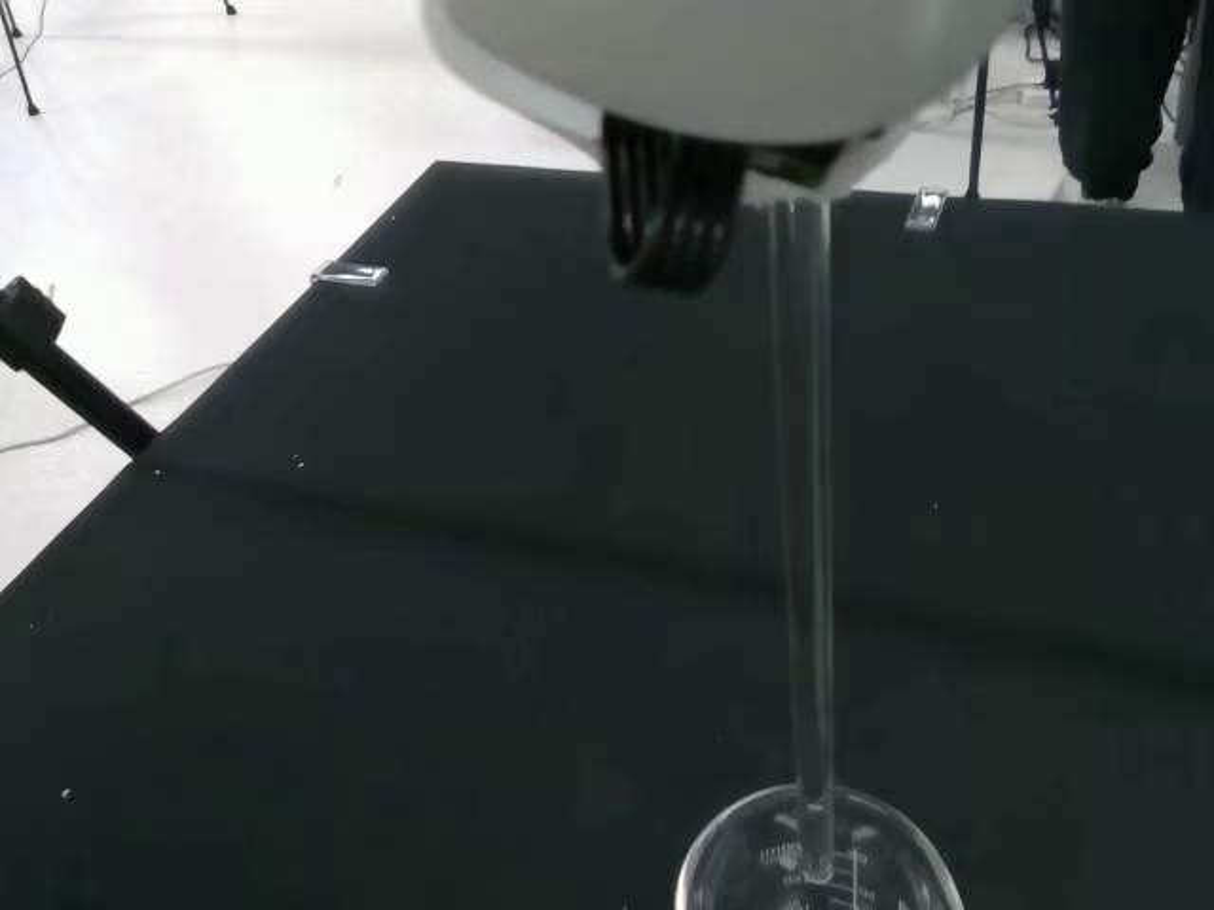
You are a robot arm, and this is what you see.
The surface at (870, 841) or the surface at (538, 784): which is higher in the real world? surface at (870, 841)
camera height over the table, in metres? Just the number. 0.366
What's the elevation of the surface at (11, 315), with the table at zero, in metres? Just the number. 0.081
